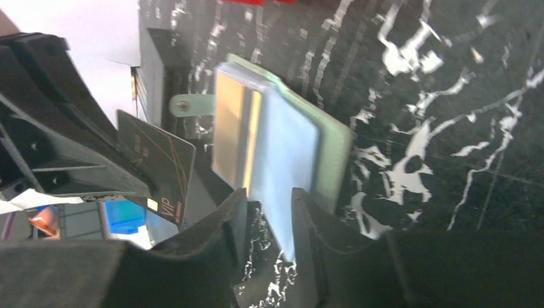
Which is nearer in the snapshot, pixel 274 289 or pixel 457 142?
pixel 457 142

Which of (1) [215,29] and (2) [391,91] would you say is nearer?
(2) [391,91]

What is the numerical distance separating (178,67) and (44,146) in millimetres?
210

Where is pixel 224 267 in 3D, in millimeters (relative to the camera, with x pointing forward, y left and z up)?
(85, 15, -34)

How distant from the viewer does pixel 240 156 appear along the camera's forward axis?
0.214 metres

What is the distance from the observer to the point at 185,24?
332mm

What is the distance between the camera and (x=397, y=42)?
4.55 inches

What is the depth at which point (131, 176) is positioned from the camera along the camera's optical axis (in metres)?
0.187

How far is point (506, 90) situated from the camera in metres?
0.088

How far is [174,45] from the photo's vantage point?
38.3 centimetres

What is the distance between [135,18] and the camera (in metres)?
0.616

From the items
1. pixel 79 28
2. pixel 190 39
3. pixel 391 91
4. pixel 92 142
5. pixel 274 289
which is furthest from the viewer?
pixel 79 28

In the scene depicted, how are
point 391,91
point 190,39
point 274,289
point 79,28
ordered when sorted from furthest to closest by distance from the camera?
point 79,28 > point 190,39 > point 274,289 > point 391,91

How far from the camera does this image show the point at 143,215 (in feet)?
3.311

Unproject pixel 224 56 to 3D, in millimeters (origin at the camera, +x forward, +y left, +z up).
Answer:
(255, 44, 92)

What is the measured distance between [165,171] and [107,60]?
0.613 meters

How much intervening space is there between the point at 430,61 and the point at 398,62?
14mm

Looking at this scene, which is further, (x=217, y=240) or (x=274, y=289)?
(x=274, y=289)

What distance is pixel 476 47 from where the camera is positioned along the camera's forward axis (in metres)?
0.093

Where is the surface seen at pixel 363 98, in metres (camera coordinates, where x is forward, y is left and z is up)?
(0.135, -0.044, 0.028)

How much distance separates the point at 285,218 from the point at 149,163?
0.098m

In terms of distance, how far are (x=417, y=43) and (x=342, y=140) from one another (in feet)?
0.164
